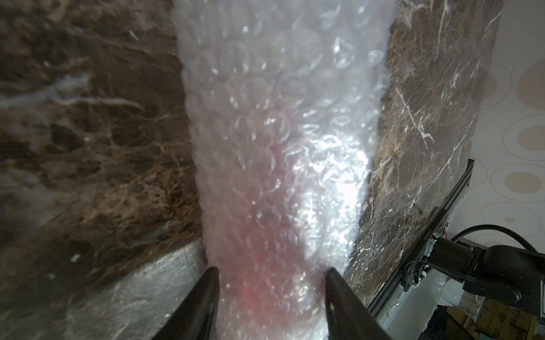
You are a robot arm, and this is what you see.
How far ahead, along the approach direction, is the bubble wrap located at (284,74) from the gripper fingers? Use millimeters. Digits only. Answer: 8
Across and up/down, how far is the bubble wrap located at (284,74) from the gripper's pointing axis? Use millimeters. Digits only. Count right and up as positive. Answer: (5, 86)
